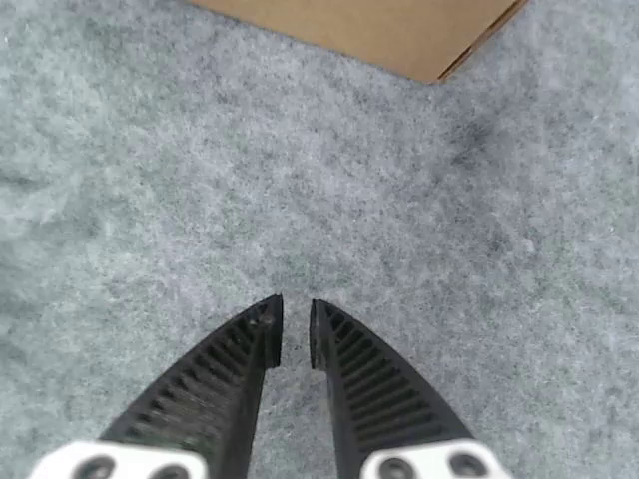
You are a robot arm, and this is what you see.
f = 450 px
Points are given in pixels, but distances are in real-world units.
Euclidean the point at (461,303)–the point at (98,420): 6.6 inches.
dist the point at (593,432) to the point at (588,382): 1.0 inches.
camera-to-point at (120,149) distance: 7.7 inches.
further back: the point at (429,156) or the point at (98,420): The point at (429,156).
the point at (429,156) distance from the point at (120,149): 5.6 inches.
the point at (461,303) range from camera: 8.5 inches.
